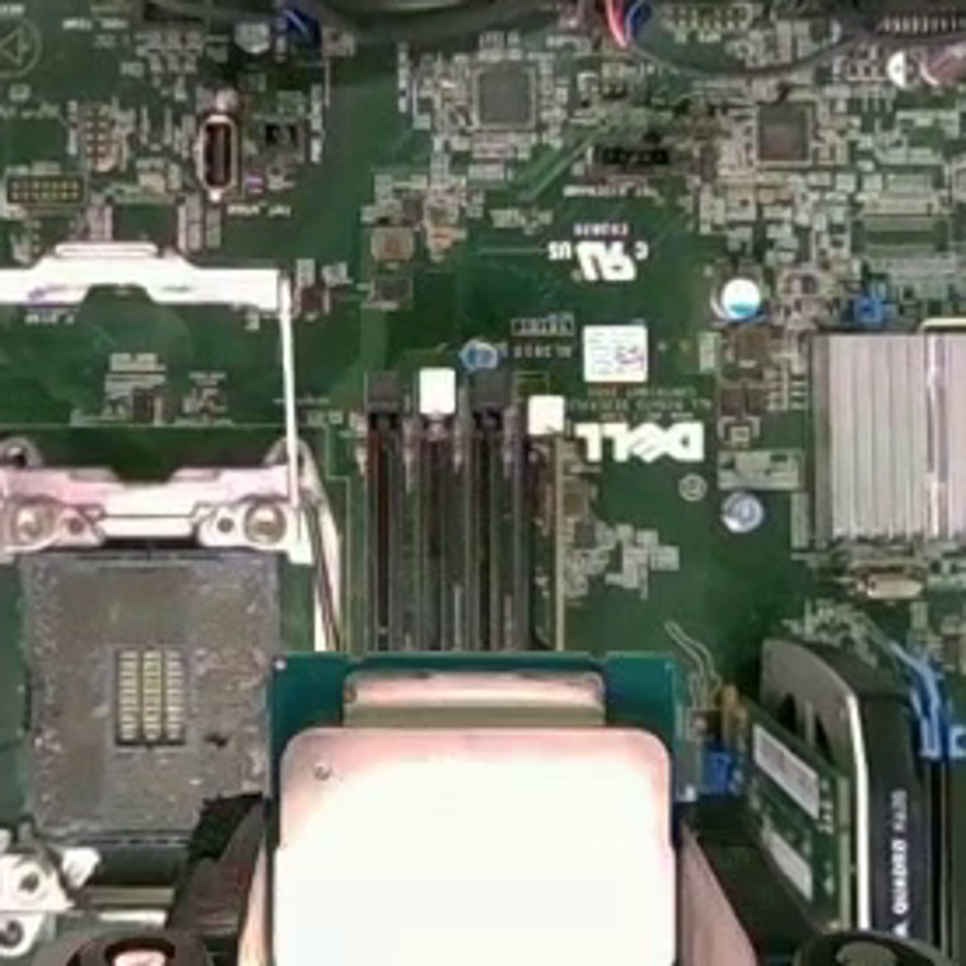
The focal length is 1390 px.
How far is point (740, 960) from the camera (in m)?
0.123
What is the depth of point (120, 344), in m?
0.284
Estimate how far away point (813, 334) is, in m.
0.287
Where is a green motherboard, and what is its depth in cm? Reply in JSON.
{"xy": [575, 243], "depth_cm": 28.8}
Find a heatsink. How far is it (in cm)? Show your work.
Location: (932, 418)
Edges: (932, 334), (932, 540)
Size in pixels = 540 - 334 = 206 px
Real size ≈ 4.2 cm
Distance = focal length * real size / size in pixels = 1390 * 4.2 / 206 = 28.3 cm
